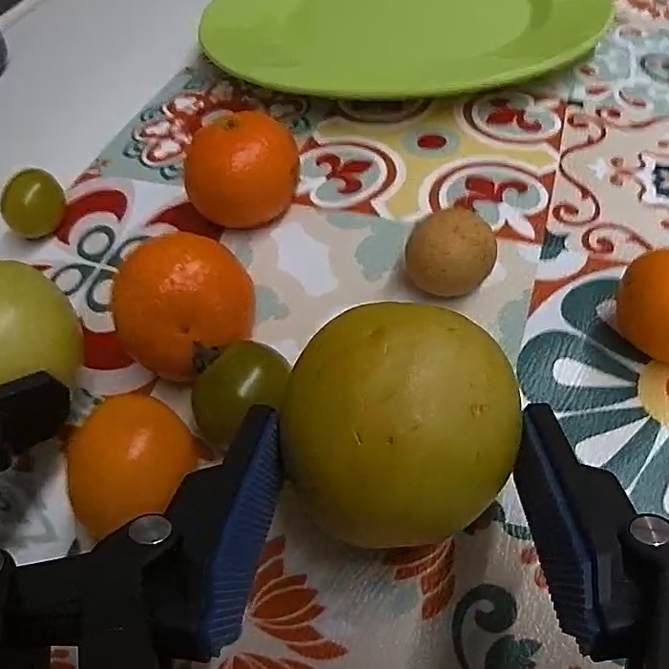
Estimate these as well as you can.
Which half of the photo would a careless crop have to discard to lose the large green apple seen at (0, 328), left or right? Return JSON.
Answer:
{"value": "left"}
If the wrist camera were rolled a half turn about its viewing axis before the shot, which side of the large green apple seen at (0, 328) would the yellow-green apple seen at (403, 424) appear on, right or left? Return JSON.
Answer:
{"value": "left"}
